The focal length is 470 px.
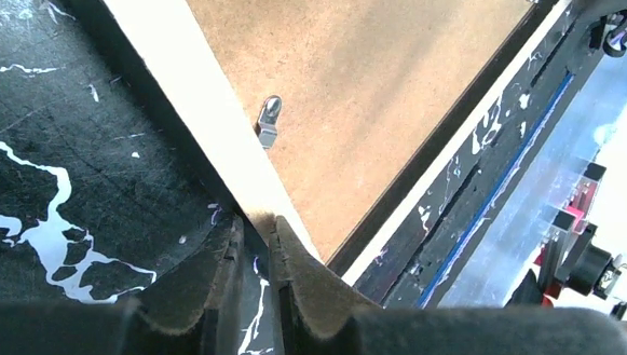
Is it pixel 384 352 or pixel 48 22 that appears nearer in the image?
pixel 384 352

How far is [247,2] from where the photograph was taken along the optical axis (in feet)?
0.376

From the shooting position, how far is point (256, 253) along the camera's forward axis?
0.175 m

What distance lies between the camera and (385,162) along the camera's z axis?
21.5 cm

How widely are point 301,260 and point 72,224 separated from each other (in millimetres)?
61

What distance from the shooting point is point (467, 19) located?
0.720 ft

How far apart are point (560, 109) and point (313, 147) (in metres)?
0.421

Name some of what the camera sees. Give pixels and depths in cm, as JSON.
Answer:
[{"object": "brown backing panel", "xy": [371, 32], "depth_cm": 16.4}, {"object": "small metal turn clip", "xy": [270, 118], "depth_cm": 14.1}]

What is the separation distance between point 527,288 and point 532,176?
2.051 feet

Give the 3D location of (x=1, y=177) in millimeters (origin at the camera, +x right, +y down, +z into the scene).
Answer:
(-69, 0, 95)

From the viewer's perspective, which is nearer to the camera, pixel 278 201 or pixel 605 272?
pixel 278 201

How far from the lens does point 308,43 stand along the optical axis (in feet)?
0.459

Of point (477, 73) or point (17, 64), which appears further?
point (477, 73)

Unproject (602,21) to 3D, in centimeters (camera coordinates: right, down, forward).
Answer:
(26.8, -14.6, 46.1)

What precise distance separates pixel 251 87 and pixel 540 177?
52.3 cm

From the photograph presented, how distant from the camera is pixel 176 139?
127 mm

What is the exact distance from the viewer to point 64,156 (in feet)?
0.343

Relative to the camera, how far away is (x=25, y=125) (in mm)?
94
